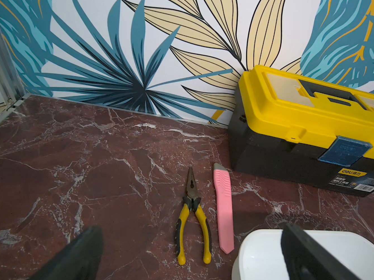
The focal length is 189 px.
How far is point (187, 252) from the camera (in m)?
0.292
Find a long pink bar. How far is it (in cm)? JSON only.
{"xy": [225, 209], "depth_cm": 34.3}
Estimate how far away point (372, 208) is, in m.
0.432
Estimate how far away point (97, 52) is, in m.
0.425
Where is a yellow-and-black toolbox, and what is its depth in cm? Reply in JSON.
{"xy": [331, 132], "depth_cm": 32.2}
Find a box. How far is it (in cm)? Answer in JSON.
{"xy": [258, 264], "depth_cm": 29.6}
